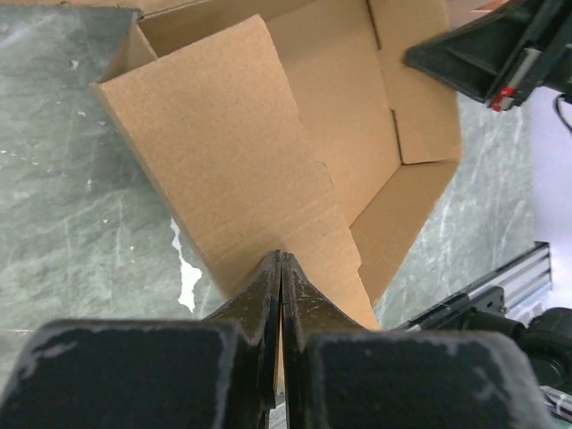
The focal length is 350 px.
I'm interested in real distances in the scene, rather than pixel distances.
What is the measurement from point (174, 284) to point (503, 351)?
9.88 inches

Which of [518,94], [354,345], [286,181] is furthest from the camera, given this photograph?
[518,94]

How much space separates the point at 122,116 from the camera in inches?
4.10

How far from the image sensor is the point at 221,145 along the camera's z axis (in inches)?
4.69

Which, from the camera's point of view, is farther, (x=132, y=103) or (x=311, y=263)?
(x=311, y=263)

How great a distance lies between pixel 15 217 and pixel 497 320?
19.93 inches

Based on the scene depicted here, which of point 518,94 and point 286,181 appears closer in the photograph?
point 286,181

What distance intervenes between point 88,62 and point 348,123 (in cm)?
20.8

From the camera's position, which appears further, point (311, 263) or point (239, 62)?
point (311, 263)

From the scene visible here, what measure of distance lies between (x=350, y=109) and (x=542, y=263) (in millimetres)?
530

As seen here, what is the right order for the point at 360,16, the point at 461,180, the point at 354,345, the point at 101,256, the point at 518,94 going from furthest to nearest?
the point at 461,180
the point at 360,16
the point at 518,94
the point at 101,256
the point at 354,345

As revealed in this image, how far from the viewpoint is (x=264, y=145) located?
0.414ft

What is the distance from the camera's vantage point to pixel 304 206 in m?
0.14

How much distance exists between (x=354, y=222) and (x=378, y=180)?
56 mm

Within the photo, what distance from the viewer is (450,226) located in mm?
451

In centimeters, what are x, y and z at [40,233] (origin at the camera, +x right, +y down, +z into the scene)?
(-14.8, 1.0, 21.0)

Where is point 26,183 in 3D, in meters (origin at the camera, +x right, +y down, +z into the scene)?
(-0.154, -0.020, 0.205)

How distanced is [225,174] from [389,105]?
280mm

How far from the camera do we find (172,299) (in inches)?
10.11

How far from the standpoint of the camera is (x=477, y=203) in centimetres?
48.8

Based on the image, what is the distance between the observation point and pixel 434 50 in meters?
0.30

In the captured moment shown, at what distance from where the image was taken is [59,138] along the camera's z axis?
0.699 feet

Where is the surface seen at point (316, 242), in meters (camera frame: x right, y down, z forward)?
(0.013, 0.011, 0.146)
